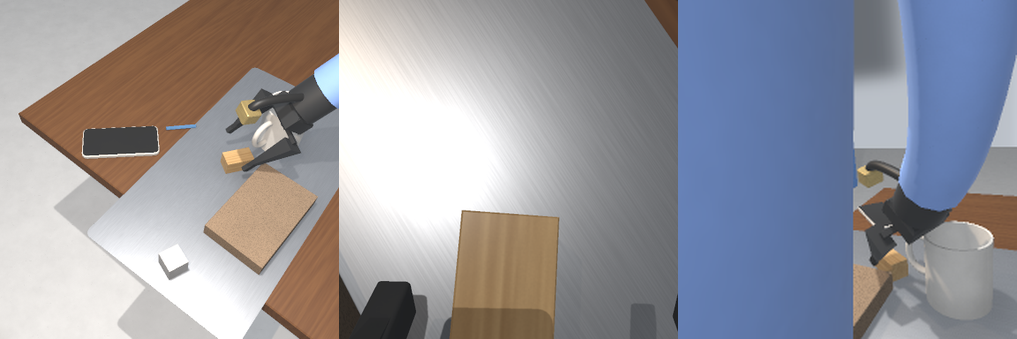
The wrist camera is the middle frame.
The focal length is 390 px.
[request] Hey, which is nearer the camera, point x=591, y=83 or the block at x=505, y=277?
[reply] block at x=505, y=277
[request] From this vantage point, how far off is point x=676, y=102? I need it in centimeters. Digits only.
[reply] 16.0
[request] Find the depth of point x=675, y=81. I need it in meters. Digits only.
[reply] 0.162
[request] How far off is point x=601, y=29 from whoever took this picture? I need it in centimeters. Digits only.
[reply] 16.3
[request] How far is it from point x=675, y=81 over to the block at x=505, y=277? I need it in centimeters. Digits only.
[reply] 11.0
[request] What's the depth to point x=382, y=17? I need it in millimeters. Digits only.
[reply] 153
